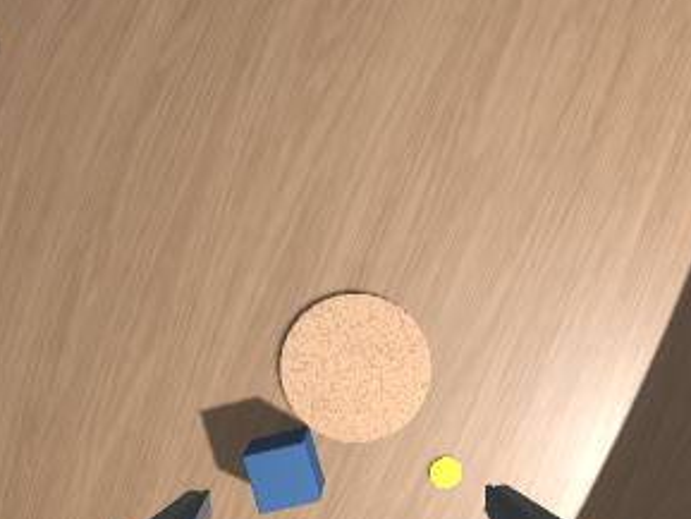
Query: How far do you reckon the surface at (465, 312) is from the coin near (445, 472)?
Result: 109 mm
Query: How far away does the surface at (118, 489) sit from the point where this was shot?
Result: 441 mm
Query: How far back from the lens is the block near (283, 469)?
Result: 396 mm
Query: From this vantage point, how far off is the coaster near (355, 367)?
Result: 430 mm
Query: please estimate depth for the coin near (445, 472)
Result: 430 mm
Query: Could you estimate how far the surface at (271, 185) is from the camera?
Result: 435 mm
